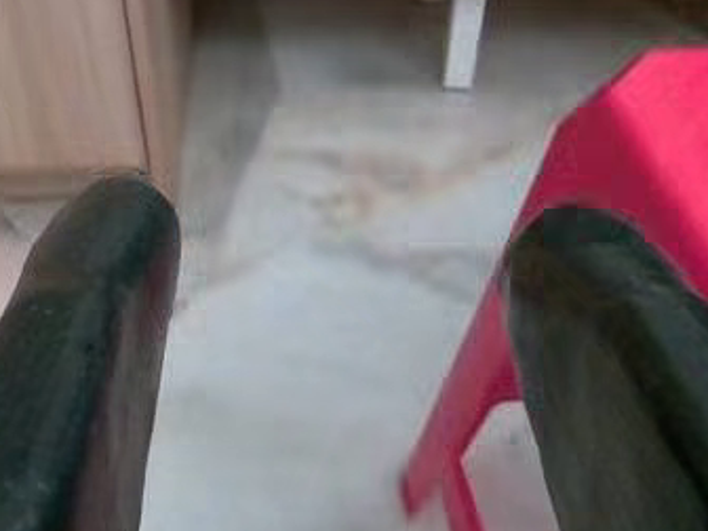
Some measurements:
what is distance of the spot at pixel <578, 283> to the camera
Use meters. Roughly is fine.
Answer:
0.09 m.
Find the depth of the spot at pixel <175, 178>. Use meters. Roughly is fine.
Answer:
0.96 m.
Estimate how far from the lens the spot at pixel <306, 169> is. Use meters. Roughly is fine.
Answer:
1.04 m.
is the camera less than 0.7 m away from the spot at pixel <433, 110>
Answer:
Nope.
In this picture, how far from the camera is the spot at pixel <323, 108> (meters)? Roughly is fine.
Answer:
1.13 m.
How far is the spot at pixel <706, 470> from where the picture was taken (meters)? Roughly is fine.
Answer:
0.06 m.
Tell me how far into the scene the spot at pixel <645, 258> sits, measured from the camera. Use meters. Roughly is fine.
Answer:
0.09 m.
